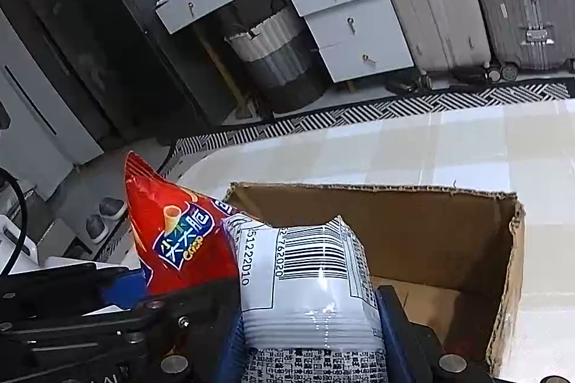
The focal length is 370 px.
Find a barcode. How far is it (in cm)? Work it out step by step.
Location: (309, 252)
Edge pixels: (278, 249), (345, 249)
Apparent size = 345 - 278 = 67 px
Real size: about 2.1 cm
Distance = focal length * real size / apparent size = 370 * 2.1 / 67 = 11.6 cm
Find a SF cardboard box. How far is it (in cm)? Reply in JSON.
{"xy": [450, 249], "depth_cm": 20.6}
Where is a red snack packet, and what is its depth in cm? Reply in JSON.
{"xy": [184, 249], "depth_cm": 13.8}
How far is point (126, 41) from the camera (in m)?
1.658
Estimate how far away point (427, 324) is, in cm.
23.2
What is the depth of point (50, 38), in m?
1.840
